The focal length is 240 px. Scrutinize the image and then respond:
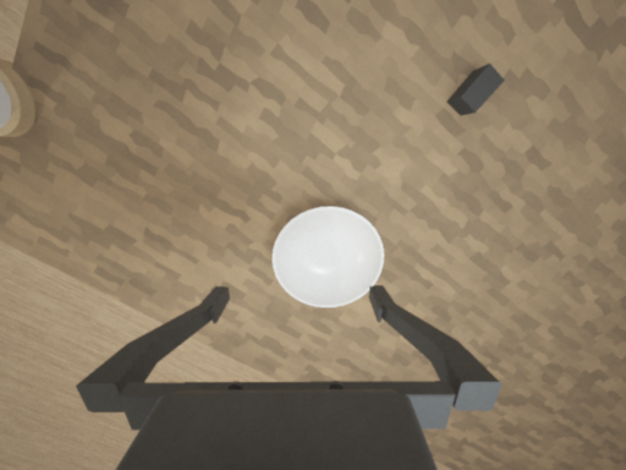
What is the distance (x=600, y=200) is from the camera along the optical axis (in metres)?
0.344

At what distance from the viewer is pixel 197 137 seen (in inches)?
12.33

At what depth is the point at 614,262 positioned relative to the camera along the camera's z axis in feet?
1.245

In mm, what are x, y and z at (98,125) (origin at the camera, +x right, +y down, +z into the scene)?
(-278, -142, 308)

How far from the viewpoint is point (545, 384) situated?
47.4 centimetres

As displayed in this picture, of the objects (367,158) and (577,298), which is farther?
(577,298)

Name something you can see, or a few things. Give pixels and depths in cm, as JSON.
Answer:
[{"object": "bowl", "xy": [328, 257], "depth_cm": 37.0}, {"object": "block", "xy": [476, 89], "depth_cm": 26.8}]

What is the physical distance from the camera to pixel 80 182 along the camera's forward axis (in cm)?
33.3

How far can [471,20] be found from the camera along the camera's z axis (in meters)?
0.271

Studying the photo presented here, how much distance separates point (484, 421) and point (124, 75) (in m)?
0.875

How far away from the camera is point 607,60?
0.934 ft

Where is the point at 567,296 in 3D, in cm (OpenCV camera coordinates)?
(43.1, 10.4, 40.2)

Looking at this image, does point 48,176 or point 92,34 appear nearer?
point 92,34

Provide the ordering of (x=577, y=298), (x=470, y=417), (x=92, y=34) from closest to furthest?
(x=92, y=34) → (x=577, y=298) → (x=470, y=417)

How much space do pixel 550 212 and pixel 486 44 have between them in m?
0.251

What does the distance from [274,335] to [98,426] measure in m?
1.849

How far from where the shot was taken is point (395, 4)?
0.266 metres

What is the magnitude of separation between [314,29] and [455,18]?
0.526 feet
